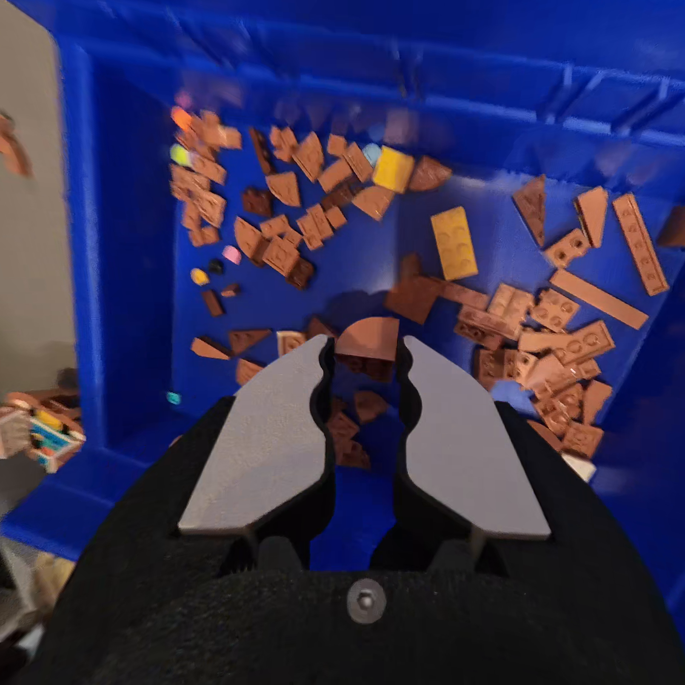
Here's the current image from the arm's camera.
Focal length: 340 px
Q: camera to point 580,554 distance pls
A: ~5.5 cm.
Q: What depth would a depth sensor at the camera report for point 10,104?
A: ~22.7 cm.
Q: Please tell me the depth of the blue bin at 400,7 as seen from the camera.
A: ~8.5 cm.
Q: dist point 580,554 to the blue bin at 400,7?
A: ~12.4 cm.
Q: Is point 241,200 nearer to the camera than point 675,302, or the other way round?
A: Point 675,302.
